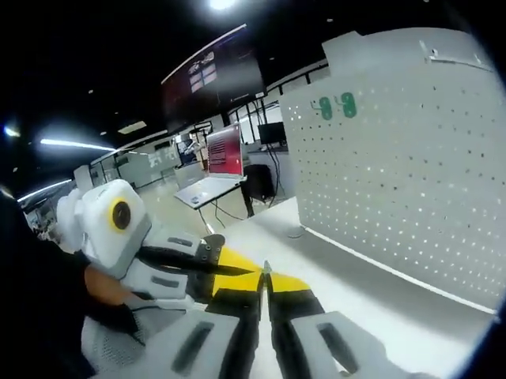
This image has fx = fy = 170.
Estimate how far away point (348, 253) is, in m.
0.339
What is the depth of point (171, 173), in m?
5.046
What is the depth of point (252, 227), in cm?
55.2
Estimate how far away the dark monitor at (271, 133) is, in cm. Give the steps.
Actual size ≈ 35.0 cm
Opposite edges: (270, 123), (273, 143)
Apparent size = √((273 − 270)² + (143 − 123)²) = 20 px
Distance = focal length × actual size / apparent size = 170 × 35.0 / 20 = 297.5 cm
